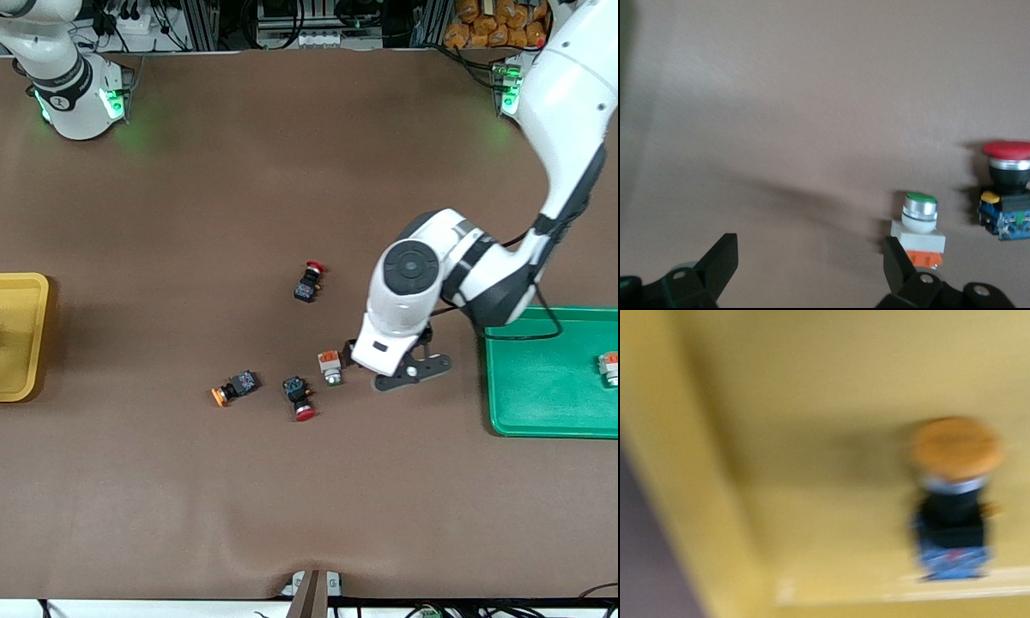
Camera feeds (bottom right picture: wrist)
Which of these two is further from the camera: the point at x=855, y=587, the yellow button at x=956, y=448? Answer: The point at x=855, y=587
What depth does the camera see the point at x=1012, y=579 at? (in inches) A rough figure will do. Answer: Approx. 11 inches
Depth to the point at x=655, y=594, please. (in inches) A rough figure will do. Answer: Approx. 12 inches
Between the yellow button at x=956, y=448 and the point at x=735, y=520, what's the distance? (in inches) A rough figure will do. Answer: Approx. 5 inches
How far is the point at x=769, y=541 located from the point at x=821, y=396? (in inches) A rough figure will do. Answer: Approx. 4 inches
